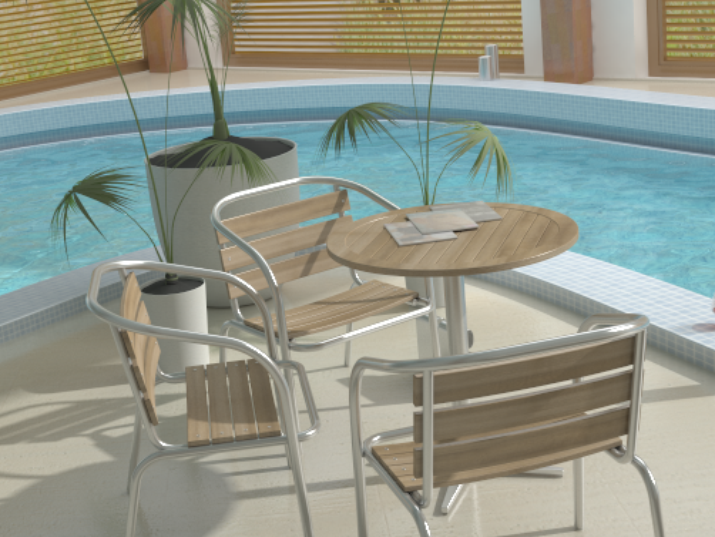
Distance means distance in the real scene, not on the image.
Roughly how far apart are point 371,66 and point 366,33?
446 mm

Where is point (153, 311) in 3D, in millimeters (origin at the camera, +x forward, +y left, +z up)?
(4585, 745, -155)

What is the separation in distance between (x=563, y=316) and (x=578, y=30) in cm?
584

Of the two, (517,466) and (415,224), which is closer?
(517,466)

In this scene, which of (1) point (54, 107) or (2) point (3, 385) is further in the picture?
(1) point (54, 107)

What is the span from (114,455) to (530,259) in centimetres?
157

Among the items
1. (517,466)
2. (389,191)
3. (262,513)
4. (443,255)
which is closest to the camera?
(517,466)

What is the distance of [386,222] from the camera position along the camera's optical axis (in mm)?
3722

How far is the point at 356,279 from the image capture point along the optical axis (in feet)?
14.5

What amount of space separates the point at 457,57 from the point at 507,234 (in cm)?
844

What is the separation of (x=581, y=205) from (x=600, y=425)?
4.89 meters

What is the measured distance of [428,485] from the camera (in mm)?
2756

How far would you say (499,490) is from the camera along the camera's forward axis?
11.9 feet

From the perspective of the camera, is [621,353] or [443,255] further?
[443,255]

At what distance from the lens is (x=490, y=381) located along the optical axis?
8.88 feet

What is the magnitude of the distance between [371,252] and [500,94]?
22.7ft

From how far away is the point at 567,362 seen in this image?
2.75 metres

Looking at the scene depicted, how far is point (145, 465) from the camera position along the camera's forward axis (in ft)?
10.4

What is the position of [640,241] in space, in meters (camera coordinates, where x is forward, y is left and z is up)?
(6.81, -1.50, 0.15)

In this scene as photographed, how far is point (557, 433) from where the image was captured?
2826 mm

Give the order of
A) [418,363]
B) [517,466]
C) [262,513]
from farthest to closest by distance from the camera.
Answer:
1. [262,513]
2. [517,466]
3. [418,363]

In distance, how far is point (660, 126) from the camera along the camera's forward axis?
8.88m

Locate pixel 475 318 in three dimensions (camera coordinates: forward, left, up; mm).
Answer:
(5037, -463, -195)
